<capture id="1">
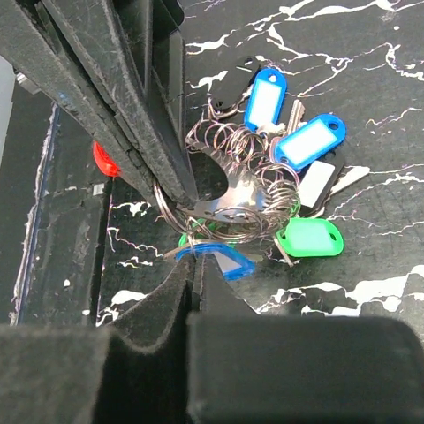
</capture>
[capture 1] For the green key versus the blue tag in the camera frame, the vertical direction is down.
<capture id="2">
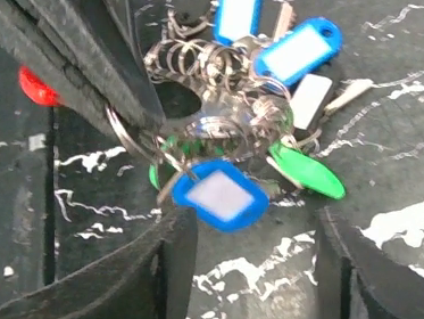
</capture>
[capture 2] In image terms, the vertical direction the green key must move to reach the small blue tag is up.
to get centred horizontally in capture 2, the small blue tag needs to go left.
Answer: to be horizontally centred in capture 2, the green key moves left.
